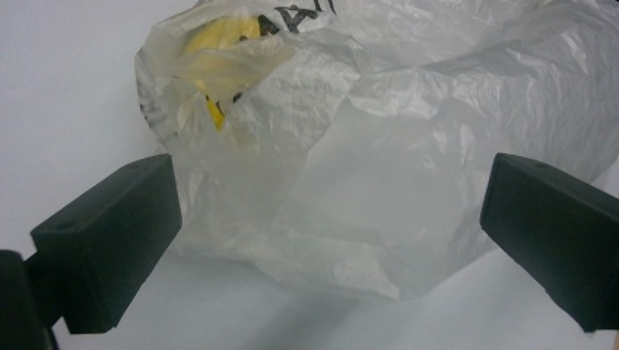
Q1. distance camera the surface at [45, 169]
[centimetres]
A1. 17.2

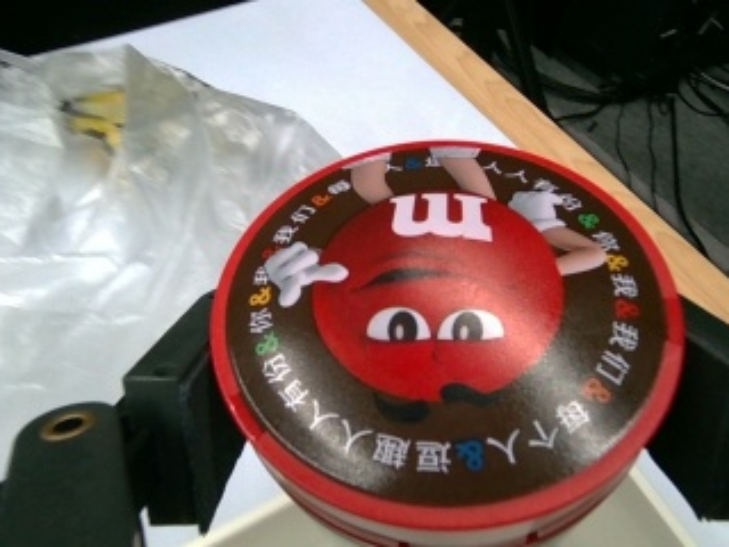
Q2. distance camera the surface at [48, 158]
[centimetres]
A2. 30.1

